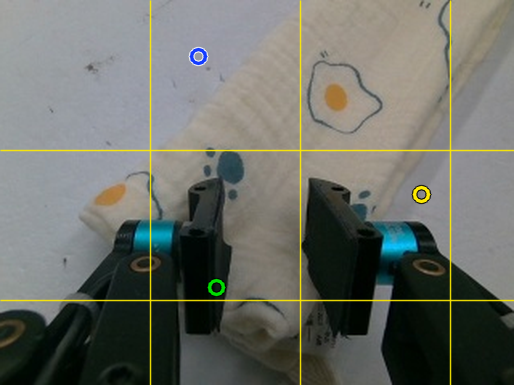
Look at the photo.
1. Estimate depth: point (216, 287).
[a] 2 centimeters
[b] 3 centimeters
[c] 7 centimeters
[c]
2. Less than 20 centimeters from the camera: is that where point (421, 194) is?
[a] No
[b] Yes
[b]
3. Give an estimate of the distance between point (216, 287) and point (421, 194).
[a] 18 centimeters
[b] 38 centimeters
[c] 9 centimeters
[c]
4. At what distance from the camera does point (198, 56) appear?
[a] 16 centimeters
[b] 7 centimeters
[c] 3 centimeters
[a]
